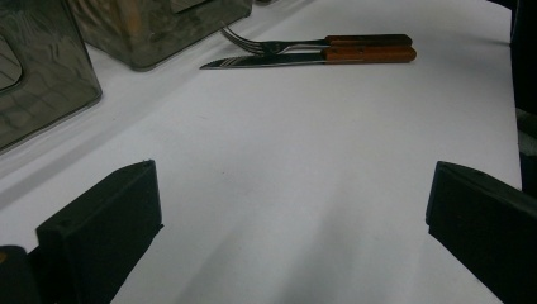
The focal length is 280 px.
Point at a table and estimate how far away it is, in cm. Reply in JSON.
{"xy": [285, 127], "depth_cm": 18.9}
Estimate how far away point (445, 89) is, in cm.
25.3
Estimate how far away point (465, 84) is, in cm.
26.5
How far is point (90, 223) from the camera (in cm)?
5.6
